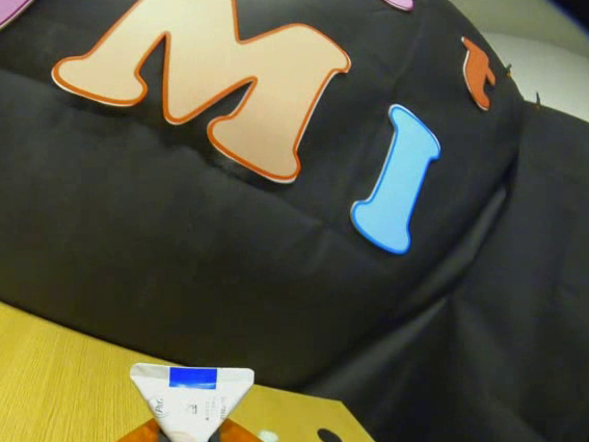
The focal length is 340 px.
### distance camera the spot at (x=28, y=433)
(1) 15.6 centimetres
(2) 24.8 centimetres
1

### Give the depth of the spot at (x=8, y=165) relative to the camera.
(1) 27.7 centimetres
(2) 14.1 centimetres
1

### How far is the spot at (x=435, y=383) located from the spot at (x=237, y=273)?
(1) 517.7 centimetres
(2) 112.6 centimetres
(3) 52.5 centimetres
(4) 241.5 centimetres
3

